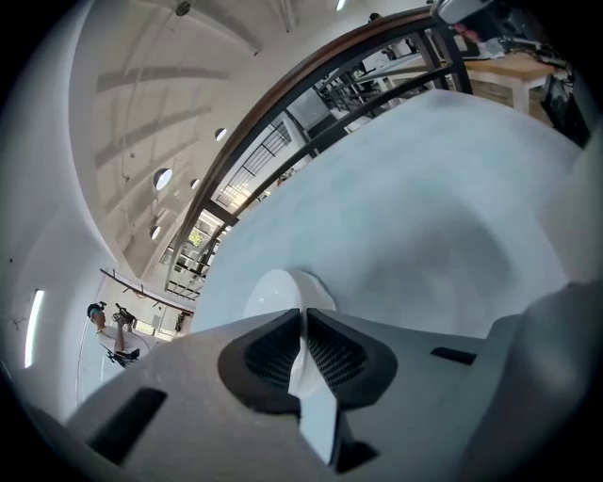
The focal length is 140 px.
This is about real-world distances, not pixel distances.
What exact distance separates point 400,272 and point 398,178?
0.12 m

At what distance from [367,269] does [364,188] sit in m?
0.12

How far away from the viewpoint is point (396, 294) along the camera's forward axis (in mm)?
101

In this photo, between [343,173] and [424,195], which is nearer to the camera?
[424,195]

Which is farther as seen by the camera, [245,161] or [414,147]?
[245,161]

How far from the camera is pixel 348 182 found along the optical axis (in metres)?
0.22

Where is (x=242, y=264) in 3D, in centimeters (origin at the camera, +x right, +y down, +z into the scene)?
(-14.5, 5.9, 33.5)

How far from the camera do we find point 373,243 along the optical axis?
0.455ft

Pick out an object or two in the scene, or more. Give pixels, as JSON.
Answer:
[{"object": "plates", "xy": [284, 288]}]

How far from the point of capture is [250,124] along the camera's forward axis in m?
0.39

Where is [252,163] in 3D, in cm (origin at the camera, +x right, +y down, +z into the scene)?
(-219.4, -344.4, 571.4)

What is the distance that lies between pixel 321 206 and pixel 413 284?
0.18 meters

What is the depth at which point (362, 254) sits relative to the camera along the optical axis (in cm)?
14.2

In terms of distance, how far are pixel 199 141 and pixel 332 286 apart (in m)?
6.79

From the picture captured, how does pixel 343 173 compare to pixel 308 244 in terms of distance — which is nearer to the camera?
pixel 308 244

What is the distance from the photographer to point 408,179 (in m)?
0.14

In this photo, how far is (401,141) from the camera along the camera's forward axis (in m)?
0.18

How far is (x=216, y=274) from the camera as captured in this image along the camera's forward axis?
1.498 feet
